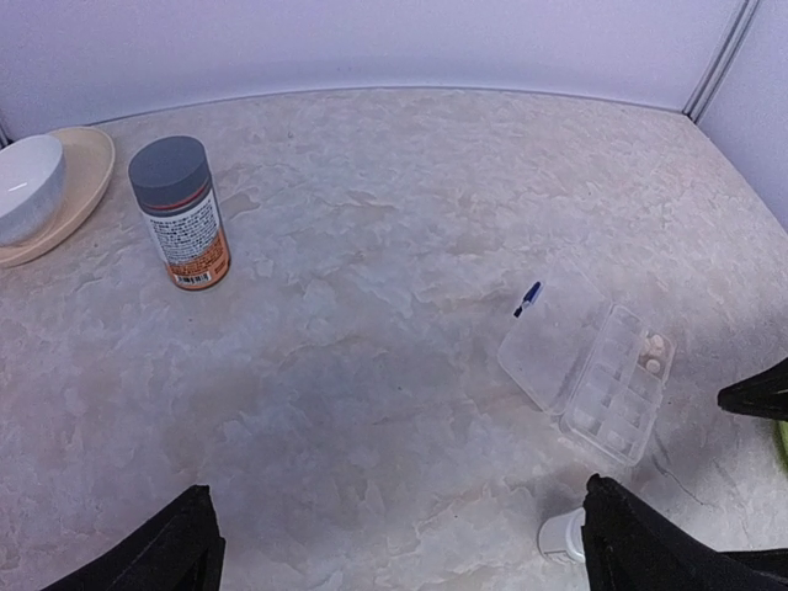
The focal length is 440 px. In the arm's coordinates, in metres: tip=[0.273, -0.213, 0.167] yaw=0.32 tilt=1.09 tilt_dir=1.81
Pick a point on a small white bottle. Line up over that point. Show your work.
Small white bottle: at (559, 541)
Going straight down, the gripper lands at: (360, 545)
Gap right in the image ≈ 0.113 m
Gap up in the image ≈ -0.006 m
Image right, in the arm's axes = (cos(yaw), sin(yaw)) = (cos(0.32), sin(0.32)) = (0.949, 0.315)
Image up, in the arm's axes = (-sin(yaw), cos(yaw)) = (-0.315, 0.949)
Move = gap right · image right + gap up · image up = 0.113 · (0.949, 0.315) + (-0.006) · (-0.315, 0.949) = (0.109, 0.030) m
Goal = tip + move = (0.273, -0.213) + (0.109, 0.030) = (0.382, -0.183) m
Distance to move = √(0.109² + 0.030²) = 0.113 m
Already lined up (within 0.02 m)? 0.113 ≥ 0.02, so no
